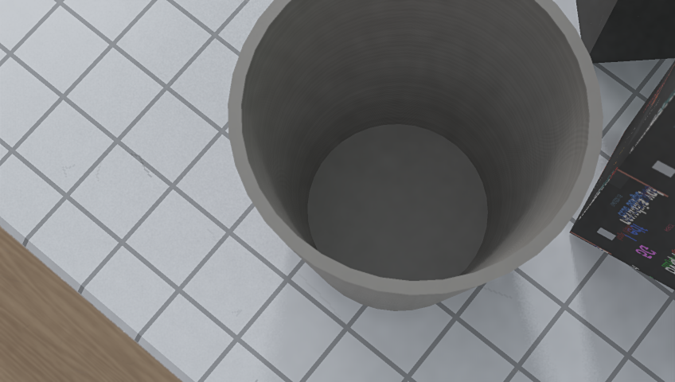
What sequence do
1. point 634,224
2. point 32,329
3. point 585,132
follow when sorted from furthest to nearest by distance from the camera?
point 32,329, point 634,224, point 585,132

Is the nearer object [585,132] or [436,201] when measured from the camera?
[585,132]

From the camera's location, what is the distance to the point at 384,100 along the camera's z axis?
0.332 meters

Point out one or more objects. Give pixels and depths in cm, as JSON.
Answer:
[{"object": "cup", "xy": [415, 138], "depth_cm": 34.4}]

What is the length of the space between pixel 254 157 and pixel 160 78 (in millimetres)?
98

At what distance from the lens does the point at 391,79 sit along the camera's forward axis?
12.63 inches

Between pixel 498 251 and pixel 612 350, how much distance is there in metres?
0.060

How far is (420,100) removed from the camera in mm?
331

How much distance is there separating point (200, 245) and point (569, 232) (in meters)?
0.107

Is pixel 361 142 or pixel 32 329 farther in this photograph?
pixel 32 329

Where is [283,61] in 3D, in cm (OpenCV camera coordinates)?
(-1.3, -3.1, 28.2)

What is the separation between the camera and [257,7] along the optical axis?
0.360 metres

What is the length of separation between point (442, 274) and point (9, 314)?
3.086ft

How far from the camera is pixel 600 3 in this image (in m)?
0.330

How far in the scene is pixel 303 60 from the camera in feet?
0.954

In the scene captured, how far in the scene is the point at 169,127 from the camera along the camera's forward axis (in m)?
0.349

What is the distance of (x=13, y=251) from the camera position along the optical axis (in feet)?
3.976

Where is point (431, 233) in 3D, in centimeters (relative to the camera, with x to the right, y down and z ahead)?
(2.7, 1.2, 33.6)
